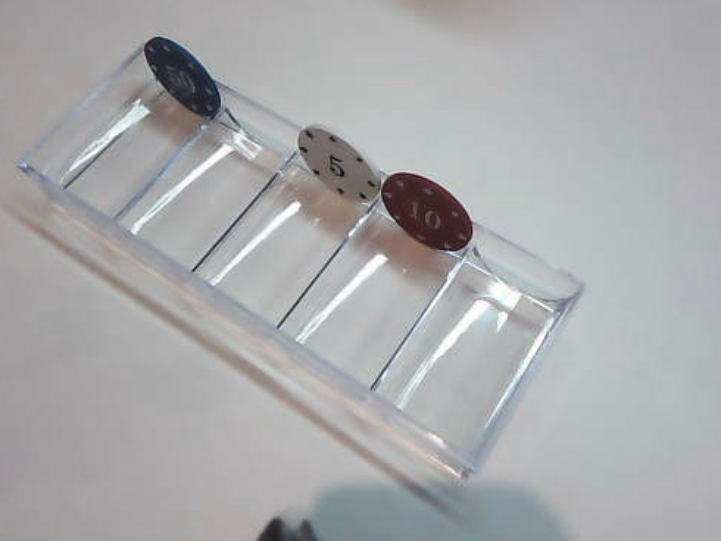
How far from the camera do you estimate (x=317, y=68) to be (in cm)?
30.9

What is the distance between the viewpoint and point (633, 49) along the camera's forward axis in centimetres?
30.7

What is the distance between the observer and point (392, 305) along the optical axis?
0.842ft

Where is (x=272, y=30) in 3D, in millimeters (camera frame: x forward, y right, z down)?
(321, -42, -116)

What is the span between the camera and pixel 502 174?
0.28m

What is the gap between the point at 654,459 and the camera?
229mm

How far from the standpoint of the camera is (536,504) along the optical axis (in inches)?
8.83

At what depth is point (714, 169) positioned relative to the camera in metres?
0.28

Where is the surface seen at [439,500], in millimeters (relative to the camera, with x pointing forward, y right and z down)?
(226, 26, 77)

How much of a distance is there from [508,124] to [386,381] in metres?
0.13

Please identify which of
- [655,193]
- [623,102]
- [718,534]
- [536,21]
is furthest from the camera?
[536,21]

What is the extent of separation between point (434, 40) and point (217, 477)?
0.705ft

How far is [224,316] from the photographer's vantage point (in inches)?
10.12

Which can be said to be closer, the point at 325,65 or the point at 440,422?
the point at 440,422

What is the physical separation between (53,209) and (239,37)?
0.388 feet

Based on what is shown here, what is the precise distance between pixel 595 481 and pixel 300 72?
0.21 metres

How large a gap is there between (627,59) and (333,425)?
0.21m

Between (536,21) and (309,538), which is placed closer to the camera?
(309,538)

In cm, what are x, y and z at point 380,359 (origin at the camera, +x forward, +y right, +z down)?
(24.8, 0.7, 3.3)

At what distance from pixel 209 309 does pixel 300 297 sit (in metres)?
0.04

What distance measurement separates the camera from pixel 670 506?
0.22 meters

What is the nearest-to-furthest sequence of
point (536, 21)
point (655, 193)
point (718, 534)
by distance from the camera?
point (718, 534) → point (655, 193) → point (536, 21)

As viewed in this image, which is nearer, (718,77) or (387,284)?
(387,284)
